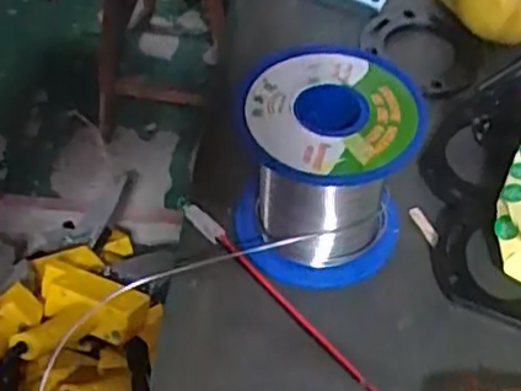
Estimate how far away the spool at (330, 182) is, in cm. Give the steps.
Edges: (330, 45), (330, 289)
Real size ≈ 9.2 cm
Size in pixels = 289 - 45 = 244 px
Focal length ≈ 750 px
Depth = focal length * real size / size in pixels = 750 * 9.2 / 244 = 28.3 cm
